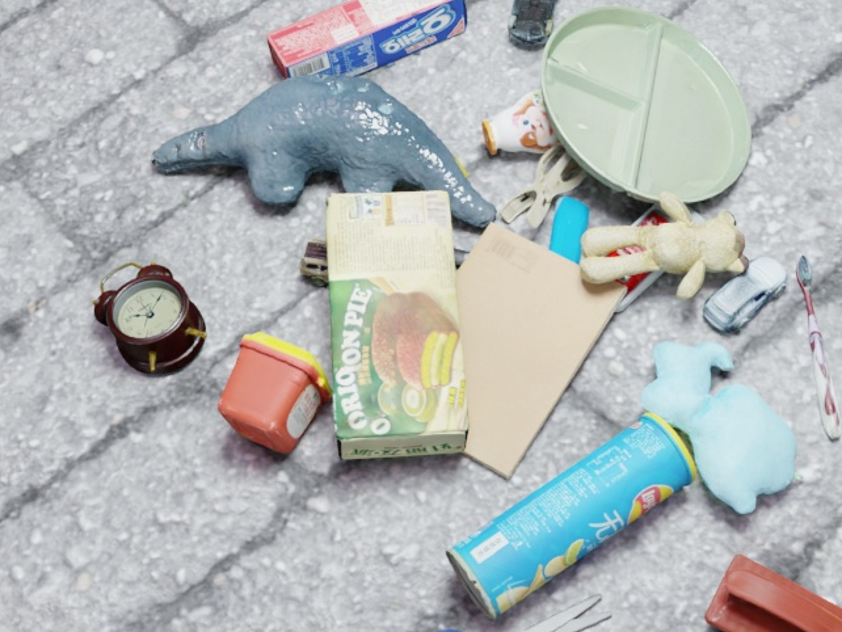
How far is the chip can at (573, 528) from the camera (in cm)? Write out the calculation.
Opposite edges: (466, 587), (685, 436)
Actual size across the line of sight ≈ 22.1 cm
Apparent size = √((685 - 466)² + (587 - 436)²) = 266 px
Focal length ≈ 1200 px
Distance from the camera = focal length × actual size / apparent size = 1200 × 22.1 / 266 = 99.7 cm
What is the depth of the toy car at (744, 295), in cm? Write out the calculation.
Opposite edges: (710, 326), (779, 263)
Actual size across the line of sight ≈ 8.7 cm
Apparent size = √((779 - 710)² + (326 - 263)²) = 93 px
Distance from the camera = focal length × actual size / apparent size = 1200 × 8.7 / 93 = 112.3 cm
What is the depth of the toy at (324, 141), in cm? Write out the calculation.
Opposite edges: (154, 167), (488, 201)
Actual size across the line of sight ≈ 33.0 cm
Apparent size = √((488 - 154)² + (201 - 167)²) = 336 px
Distance from the camera = focal length × actual size / apparent size = 1200 × 33.0 / 336 = 117.9 cm
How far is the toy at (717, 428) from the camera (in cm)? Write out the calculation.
Opposite edges: (657, 344), (777, 491)
Actual size across the line of sight ≈ 16.5 cm
Apparent size = √((777 - 657)² + (491 - 344)²) = 190 px
Distance from the camera = focal length × actual size / apparent size = 1200 × 16.5 / 190 = 104.2 cm
